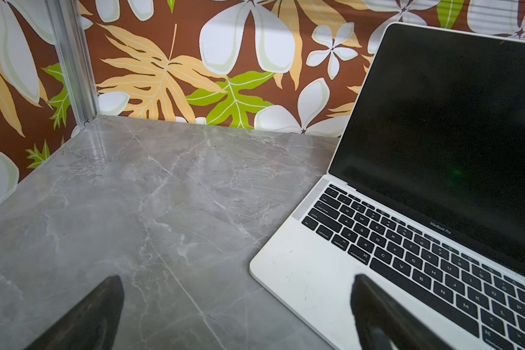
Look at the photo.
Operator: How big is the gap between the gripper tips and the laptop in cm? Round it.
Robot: Distance from the fingertips to the laptop: 33 cm.
